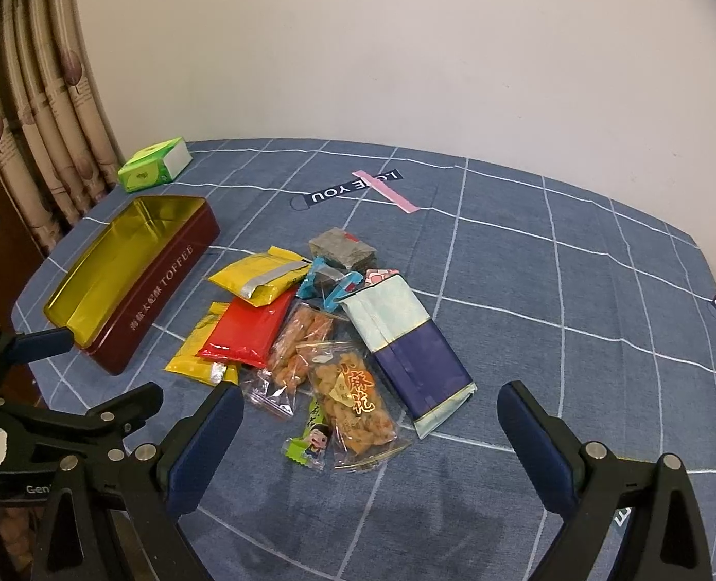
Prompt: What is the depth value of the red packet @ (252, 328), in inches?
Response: 9.9 inches

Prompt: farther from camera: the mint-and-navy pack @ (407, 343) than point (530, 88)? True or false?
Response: False

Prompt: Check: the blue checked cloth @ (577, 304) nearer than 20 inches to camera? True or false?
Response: True

